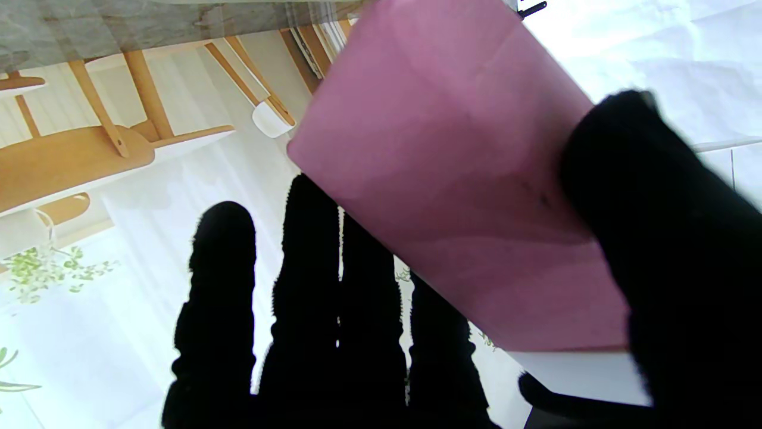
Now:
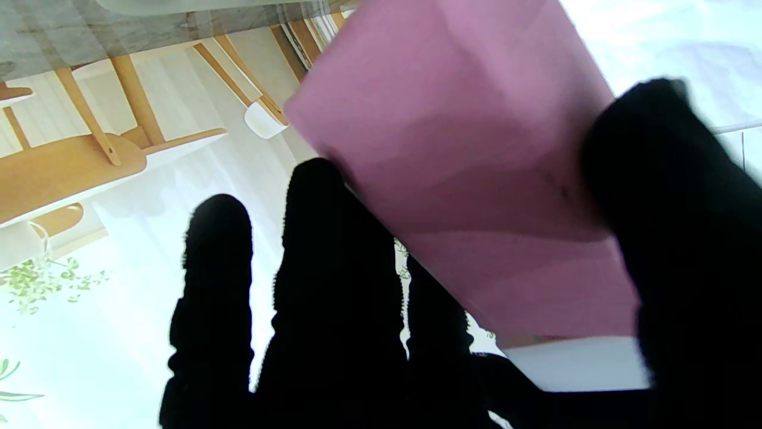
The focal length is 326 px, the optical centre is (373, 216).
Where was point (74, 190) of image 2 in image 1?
[81, 180]
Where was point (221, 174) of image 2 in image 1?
[228, 170]
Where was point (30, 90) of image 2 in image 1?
[42, 80]
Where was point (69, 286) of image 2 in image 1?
[72, 275]
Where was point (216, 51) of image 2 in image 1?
[227, 51]
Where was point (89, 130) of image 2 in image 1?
[99, 121]
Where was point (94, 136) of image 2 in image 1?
[104, 128]
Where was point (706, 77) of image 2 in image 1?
[695, 96]
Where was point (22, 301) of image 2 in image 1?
[24, 289]
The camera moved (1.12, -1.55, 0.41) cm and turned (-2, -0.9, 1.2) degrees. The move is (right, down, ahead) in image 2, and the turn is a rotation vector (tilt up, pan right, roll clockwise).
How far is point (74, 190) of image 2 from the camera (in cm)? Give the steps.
Same point in image 1: (81, 180)
Lens distortion: small
Without the rotation = (81, 180) rotated by (2, 0.9, -1.2) degrees = (88, 175)
Parallax in y = 175 − 190 = -15 px
Pixels from centre = 175 − 216 = -41 px
Depth = (focal length × move down − pixels from centre × move ahead) / parallax = (326 × (-1.55) − (-41) × 0.41) / (-15) = (-505.3 − (-16.81)) / (-15) = -488.49 / (-15) = 32.6 cm
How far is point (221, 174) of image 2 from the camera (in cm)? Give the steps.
Same point in image 1: (228, 170)
Lens distortion: small
Without the rotation = (228, 170) rotated by (2, 0.9, -1.2) degrees = (232, 162)
Parallax in y = 162 − 174 = -12 px
Pixels from centre = 162 − 216 = -54 px
Depth = (focal length × move down − pixels from centre × move ahead) / parallax = (326 × (-1.55) − (-54) × 0.41) / (-12) = (-505.3 − (-22.14)) / (-12) = -483.16 / (-12) = 40.3 cm
